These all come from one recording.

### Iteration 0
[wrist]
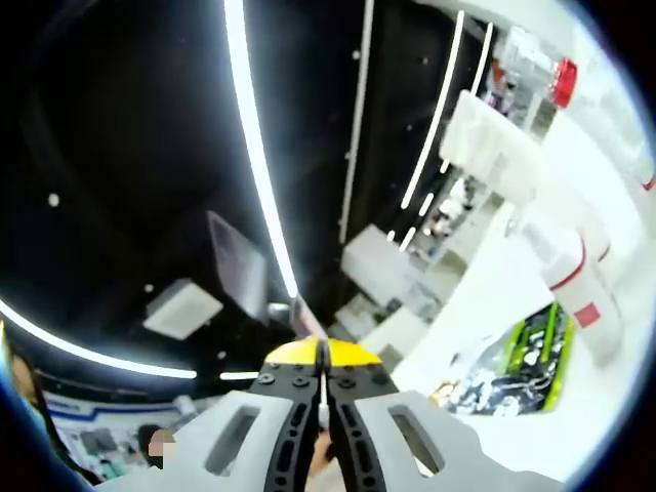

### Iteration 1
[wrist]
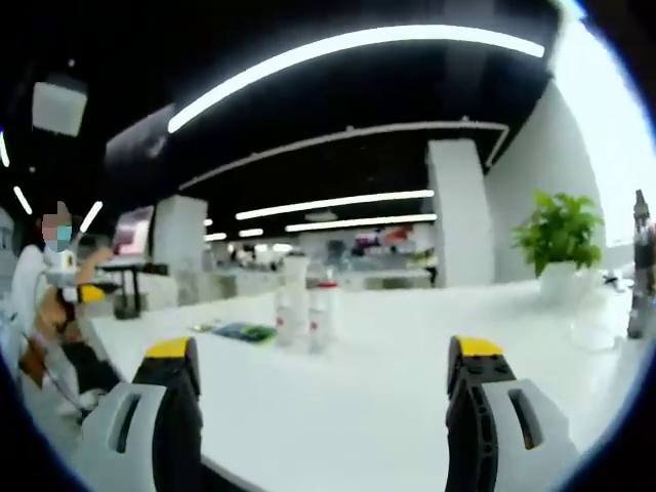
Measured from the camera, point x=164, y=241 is 356 centimetres away.
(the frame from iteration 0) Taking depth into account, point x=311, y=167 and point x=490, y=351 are 292 centimetres apart.
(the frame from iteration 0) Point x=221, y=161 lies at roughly 190 centimetres from the camera.
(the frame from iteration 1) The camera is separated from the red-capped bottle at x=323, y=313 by 40 centimetres.
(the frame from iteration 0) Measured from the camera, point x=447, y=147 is 13 centimetres away.
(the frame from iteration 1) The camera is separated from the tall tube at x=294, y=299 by 48 centimetres.
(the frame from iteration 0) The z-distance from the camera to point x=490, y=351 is 19 centimetres.
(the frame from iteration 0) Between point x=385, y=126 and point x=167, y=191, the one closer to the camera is point x=167, y=191.
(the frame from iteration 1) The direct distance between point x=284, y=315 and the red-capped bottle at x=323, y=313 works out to 8 centimetres.
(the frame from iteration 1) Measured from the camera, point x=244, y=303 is 86 centimetres away.
